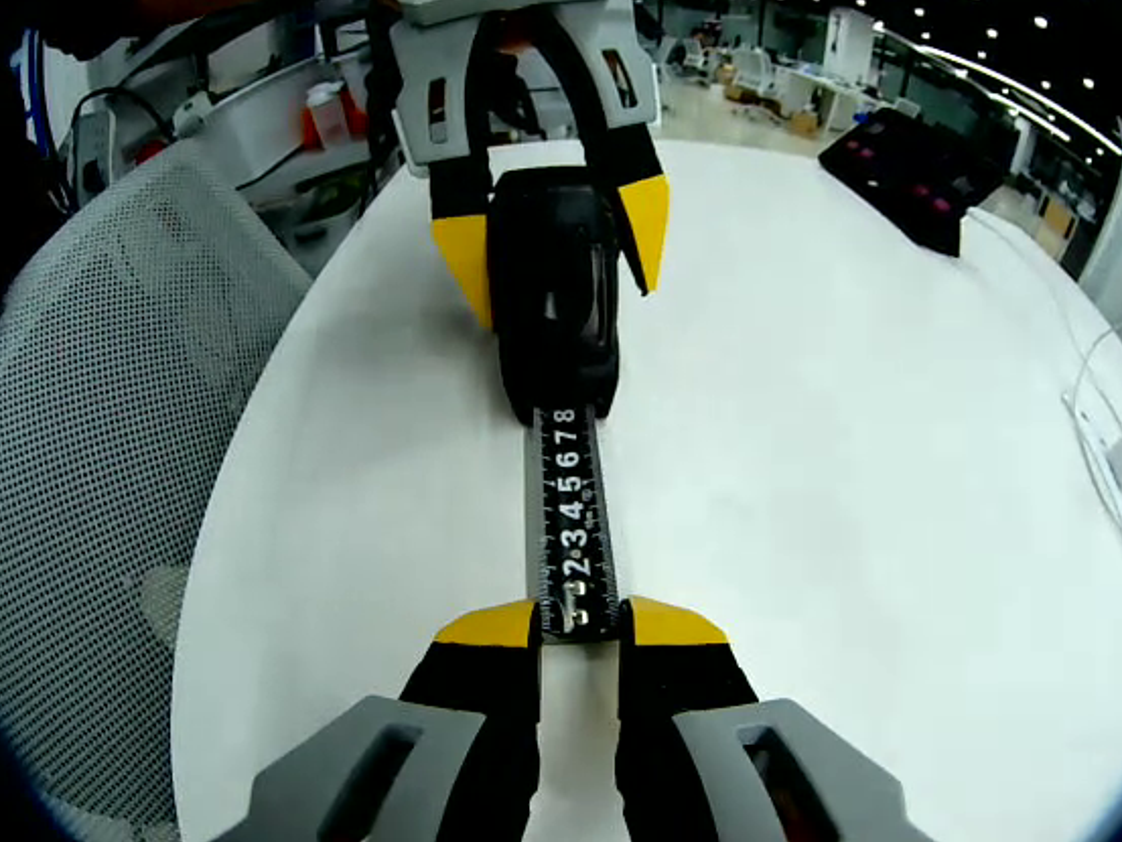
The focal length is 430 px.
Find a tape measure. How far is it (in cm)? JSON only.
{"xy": [579, 577], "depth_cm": 11.8}
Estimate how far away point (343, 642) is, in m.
0.11
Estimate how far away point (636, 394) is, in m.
0.18
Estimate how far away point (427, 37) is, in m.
0.12
